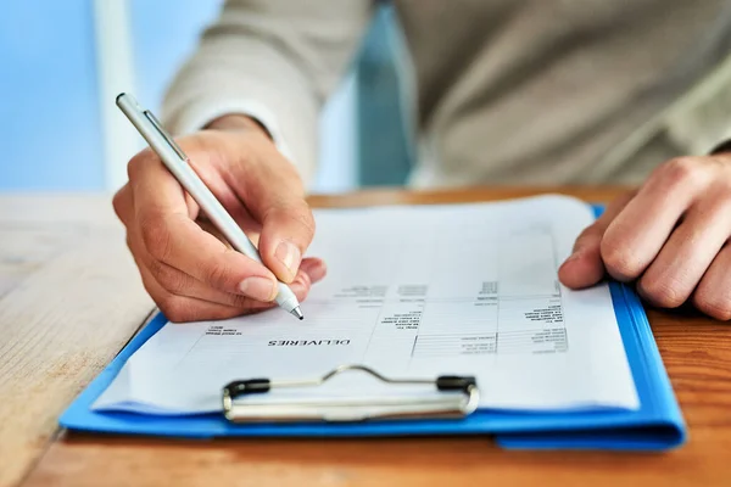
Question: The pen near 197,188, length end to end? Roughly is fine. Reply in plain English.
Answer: Roughly 13 centimeters at its longest.

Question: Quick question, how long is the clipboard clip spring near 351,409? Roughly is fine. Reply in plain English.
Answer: Roughly 10 centimeters.

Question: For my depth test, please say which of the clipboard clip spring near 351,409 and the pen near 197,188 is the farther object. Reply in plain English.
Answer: The pen, by depth.

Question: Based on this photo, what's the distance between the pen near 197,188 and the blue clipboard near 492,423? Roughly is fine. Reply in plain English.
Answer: Somewhere around 19 centimeters.

